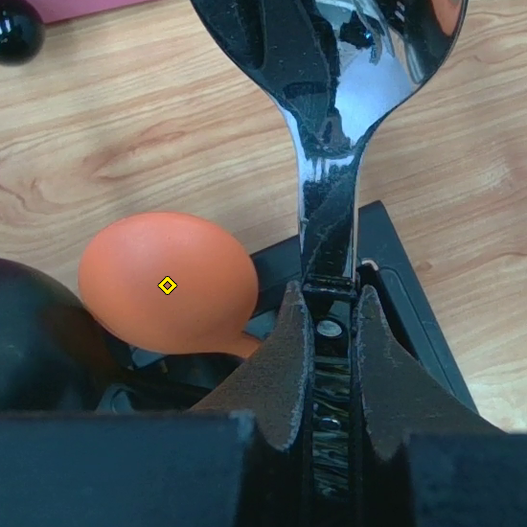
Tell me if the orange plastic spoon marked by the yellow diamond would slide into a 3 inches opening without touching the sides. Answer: Yes
